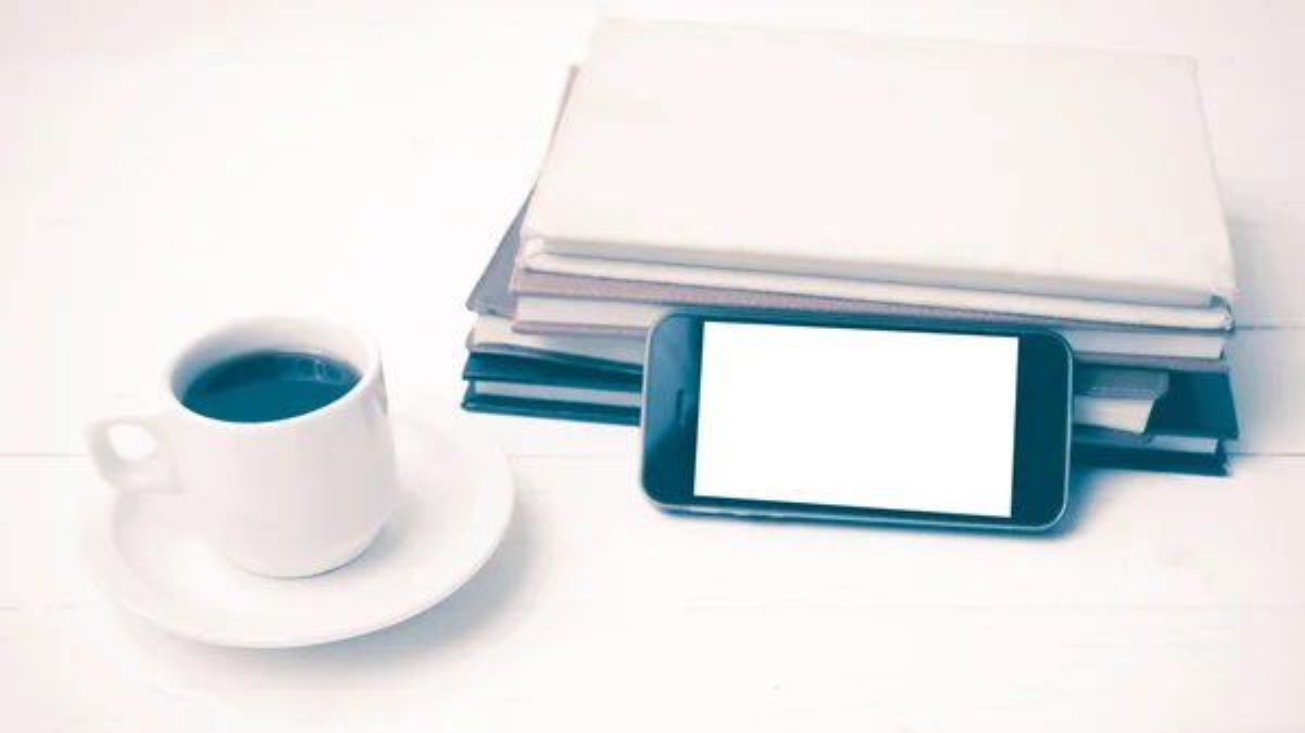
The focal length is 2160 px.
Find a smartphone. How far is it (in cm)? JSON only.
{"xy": [858, 420], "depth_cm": 72.3}
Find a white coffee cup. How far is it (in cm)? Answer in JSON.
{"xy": [270, 462], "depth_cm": 64.6}
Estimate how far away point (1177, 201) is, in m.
0.743
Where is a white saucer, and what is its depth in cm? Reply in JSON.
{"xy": [344, 594], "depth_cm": 67.3}
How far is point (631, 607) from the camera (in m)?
0.702
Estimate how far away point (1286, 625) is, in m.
0.698
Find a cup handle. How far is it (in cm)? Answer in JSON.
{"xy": [125, 466], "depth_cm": 67.6}
